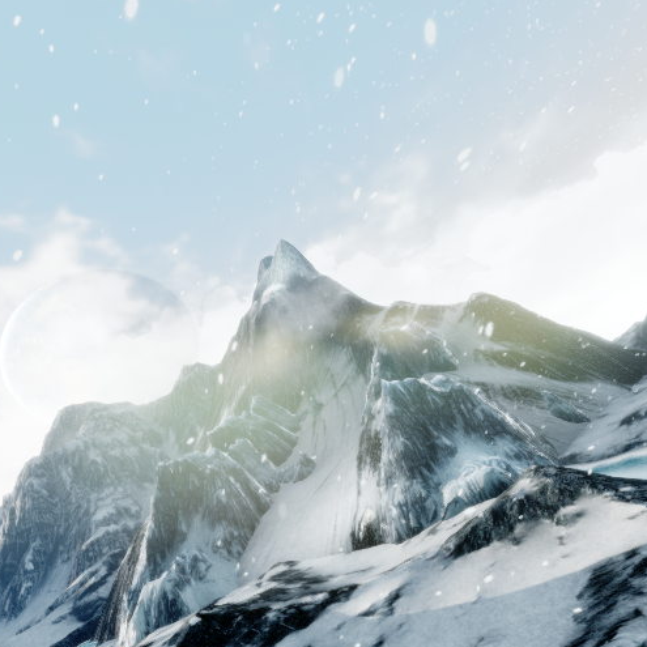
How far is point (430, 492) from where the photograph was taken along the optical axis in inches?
585

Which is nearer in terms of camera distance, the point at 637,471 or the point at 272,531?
the point at 637,471

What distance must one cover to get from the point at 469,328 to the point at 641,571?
2637cm

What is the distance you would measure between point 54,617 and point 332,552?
108 ft

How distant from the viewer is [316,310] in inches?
1862

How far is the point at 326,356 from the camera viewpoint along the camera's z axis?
134 ft

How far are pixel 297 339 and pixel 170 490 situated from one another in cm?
2259

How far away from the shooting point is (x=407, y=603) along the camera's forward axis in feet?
26.7

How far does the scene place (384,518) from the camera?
50.5 ft

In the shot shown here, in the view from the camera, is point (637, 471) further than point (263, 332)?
No

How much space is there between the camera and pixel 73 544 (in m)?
51.6

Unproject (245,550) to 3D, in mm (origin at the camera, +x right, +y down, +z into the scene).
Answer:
(-3776, 11096, 19861)

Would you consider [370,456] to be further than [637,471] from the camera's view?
Yes

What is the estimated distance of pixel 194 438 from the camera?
69.1m

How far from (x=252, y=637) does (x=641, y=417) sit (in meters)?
14.8

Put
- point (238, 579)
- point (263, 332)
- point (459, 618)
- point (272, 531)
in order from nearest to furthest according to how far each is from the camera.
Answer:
point (459, 618) → point (238, 579) → point (272, 531) → point (263, 332)

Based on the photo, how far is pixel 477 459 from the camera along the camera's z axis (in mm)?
15138

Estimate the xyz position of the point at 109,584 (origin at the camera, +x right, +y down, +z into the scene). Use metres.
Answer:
(-18.97, 23.35, 36.64)

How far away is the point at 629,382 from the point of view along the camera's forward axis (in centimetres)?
2357

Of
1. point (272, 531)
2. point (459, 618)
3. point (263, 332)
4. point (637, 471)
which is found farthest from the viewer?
point (263, 332)

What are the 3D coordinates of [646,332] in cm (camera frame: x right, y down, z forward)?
(2891, 97, 3644)

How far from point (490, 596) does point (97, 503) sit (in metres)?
62.6

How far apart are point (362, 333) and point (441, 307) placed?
7.47 m
